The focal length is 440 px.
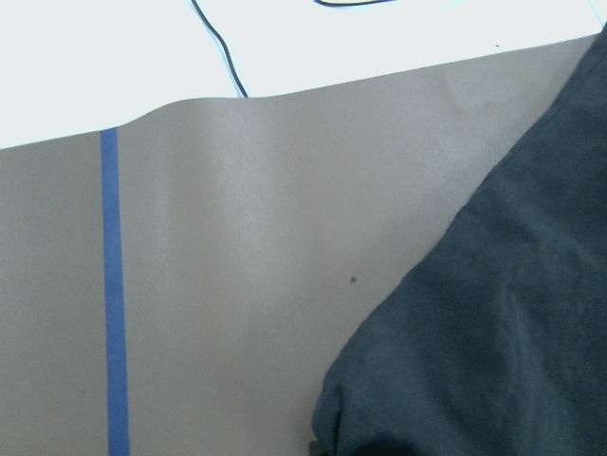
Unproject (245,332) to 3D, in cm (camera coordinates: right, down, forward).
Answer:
(-2.9, 5.0, 21.5)

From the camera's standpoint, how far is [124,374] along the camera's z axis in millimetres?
211

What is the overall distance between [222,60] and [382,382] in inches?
12.99

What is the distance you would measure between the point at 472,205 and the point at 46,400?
0.23 m

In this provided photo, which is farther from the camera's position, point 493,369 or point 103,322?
point 103,322

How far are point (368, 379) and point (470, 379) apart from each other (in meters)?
0.04

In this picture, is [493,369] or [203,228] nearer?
[493,369]

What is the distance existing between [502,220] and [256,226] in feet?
0.41

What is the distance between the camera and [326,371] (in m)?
0.21

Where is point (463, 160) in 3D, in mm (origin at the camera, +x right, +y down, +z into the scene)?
(87, -39, 242)

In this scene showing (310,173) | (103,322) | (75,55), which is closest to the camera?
(103,322)

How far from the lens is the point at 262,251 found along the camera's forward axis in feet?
0.75

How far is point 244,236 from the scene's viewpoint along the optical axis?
0.23 meters

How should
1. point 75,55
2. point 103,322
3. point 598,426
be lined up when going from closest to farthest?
1. point 598,426
2. point 103,322
3. point 75,55

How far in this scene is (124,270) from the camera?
229 millimetres

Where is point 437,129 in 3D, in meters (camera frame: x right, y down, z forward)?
(0.076, -0.057, 0.250)

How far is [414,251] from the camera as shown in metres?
0.23

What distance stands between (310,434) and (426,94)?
0.19 m

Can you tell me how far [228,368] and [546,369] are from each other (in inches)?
5.62

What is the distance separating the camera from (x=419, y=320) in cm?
20.1

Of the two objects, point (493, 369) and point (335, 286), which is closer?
point (493, 369)

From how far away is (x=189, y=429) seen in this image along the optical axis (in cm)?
20.1

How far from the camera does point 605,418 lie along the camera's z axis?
0.600ft
